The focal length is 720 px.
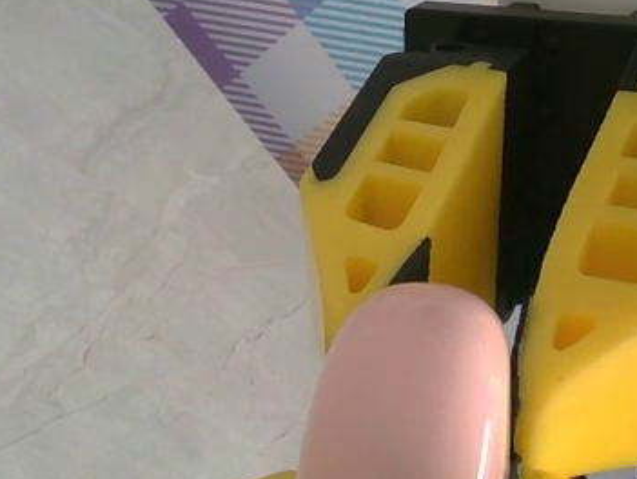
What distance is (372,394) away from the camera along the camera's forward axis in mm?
67

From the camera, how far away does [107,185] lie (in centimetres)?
49.3

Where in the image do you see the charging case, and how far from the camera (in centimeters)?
(401,439), 6.4 centimeters

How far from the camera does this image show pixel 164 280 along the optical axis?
0.484m

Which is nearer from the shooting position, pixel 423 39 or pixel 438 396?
pixel 438 396

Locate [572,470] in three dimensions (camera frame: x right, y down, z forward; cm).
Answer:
(3.4, 3.1, 9.1)

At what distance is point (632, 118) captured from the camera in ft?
0.358

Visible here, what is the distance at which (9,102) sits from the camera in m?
0.466

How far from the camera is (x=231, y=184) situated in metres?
0.599

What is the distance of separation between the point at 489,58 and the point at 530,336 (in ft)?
0.212

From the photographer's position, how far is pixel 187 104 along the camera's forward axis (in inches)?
23.99

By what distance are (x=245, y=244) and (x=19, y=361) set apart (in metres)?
0.223

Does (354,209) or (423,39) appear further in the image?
(423,39)

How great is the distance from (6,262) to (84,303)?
0.156ft

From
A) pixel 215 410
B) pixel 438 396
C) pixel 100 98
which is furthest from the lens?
pixel 100 98

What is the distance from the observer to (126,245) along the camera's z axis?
1.561ft

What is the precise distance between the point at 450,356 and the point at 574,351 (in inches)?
0.97

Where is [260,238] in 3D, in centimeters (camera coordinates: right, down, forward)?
(-4.6, -0.1, 59.0)
